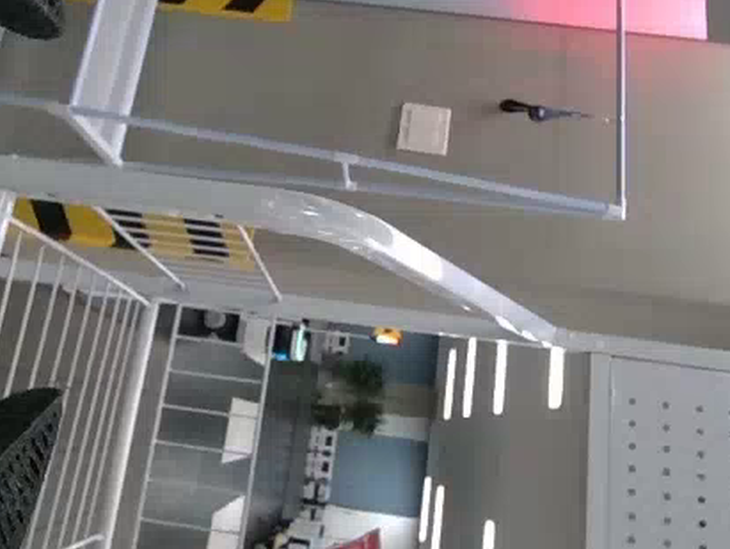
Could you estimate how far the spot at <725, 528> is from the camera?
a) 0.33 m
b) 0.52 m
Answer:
b
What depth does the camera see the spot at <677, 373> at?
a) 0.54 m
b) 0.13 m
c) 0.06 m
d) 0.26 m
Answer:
a
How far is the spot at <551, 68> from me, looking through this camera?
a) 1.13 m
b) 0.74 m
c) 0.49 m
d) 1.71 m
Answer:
d
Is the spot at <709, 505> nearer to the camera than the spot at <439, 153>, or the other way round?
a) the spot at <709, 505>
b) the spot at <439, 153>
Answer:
a
